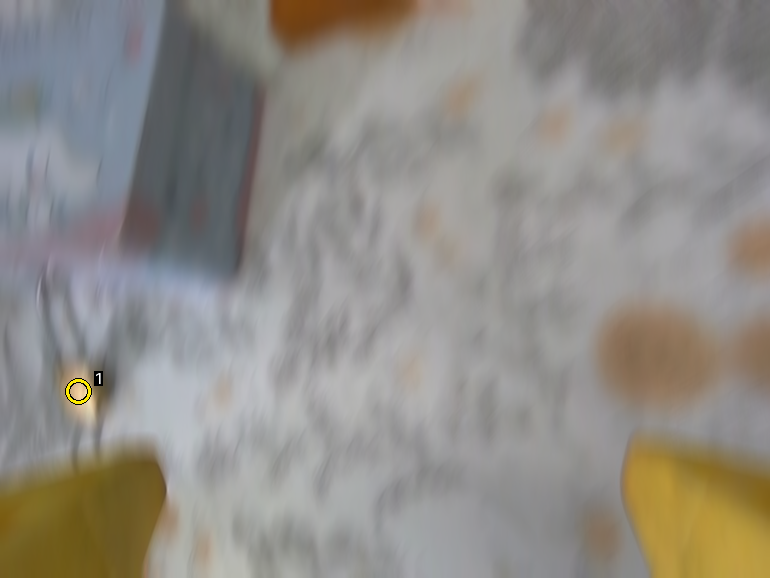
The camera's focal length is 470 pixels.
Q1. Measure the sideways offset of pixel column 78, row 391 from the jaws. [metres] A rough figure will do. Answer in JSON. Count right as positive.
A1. {"right_m": -0.17}

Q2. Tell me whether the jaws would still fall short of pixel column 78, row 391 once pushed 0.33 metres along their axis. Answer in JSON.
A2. {"estimate": false}

